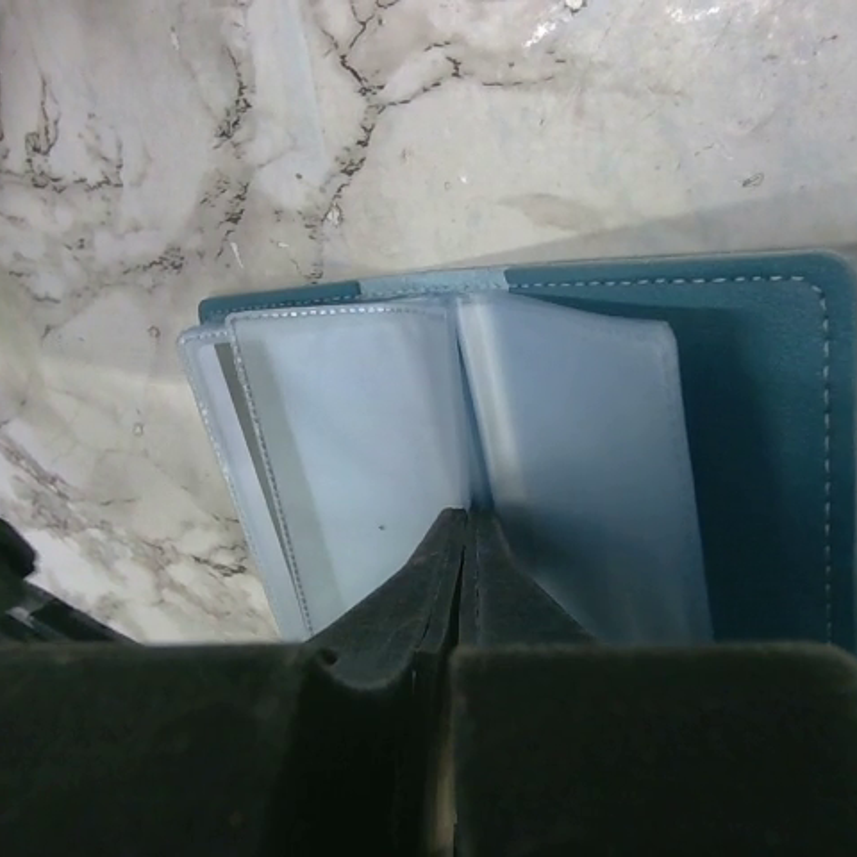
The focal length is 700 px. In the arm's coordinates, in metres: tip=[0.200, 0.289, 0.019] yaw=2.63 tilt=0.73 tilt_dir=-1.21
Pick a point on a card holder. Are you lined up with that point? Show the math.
Card holder: at (761, 447)
Spot straight below the gripper: (491, 509)
Gap right in the picture ≈ 0.058 m
Gap up in the picture ≈ 0.036 m
Picture right, in the arm's axes = (cos(yaw), sin(yaw)) = (cos(2.63), sin(2.63)) = (-0.872, 0.490)
Picture up, in the arm's axes = (-sin(yaw), cos(yaw)) = (-0.490, -0.872)
Move = gap right · picture right + gap up · picture up = 0.058 · (-0.872, 0.490) + 0.036 · (-0.490, -0.872) = (-0.068, -0.003) m
New position = tip + move = (0.200, 0.289) + (-0.068, -0.003) = (0.132, 0.286) m
Length of the move = √((-0.068)² + (-0.003)²) = 0.068 m
Lined up (within 0.02 m)? 0.068 ≥ 0.02, so no
